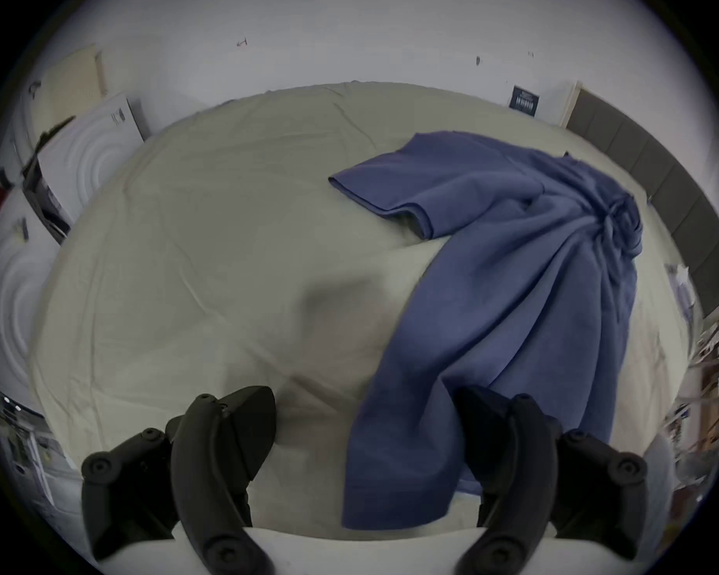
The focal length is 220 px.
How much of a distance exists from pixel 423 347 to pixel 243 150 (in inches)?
12.74

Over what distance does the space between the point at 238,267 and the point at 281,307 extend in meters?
0.048

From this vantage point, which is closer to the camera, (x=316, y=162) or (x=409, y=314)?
(x=409, y=314)

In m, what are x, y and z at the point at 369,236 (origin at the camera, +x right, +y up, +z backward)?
(0.007, 0.034, -0.143)

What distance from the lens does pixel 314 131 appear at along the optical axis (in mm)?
249

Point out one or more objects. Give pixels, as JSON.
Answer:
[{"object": "shirt", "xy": [517, 273]}]

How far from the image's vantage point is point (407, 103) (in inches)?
13.18

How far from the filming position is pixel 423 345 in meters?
0.129

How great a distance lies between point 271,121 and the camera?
1.017 feet

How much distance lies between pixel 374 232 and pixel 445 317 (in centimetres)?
7.5

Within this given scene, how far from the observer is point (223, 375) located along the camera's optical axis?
0.343 ft

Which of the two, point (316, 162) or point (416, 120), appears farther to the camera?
point (416, 120)

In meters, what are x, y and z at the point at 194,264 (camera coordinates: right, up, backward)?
(-0.129, 0.018, -0.142)

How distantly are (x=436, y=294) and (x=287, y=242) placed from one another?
108mm

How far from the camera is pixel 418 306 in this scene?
0.140 metres

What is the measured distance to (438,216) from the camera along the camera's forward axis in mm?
174

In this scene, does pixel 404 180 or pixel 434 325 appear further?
pixel 404 180

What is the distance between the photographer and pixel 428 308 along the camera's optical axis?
14.0 centimetres
